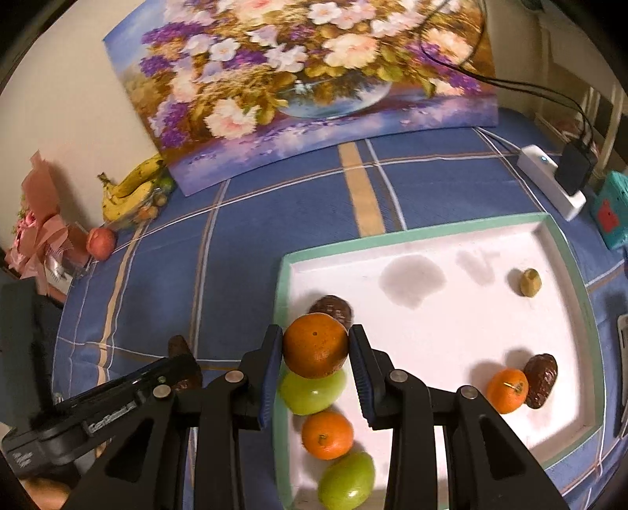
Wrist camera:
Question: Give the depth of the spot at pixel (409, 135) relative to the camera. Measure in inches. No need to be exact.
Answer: It's about 12 inches away.

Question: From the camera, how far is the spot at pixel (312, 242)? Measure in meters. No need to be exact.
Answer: Approximately 0.25 meters.

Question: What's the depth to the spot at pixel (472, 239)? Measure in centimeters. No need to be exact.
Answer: I'd say 20 centimeters.

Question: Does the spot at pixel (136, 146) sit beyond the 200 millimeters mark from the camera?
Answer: Yes.

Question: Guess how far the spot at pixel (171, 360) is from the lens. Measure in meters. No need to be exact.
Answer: It's roughly 0.15 meters from the lens.

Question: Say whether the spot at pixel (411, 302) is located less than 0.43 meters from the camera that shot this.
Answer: Yes.

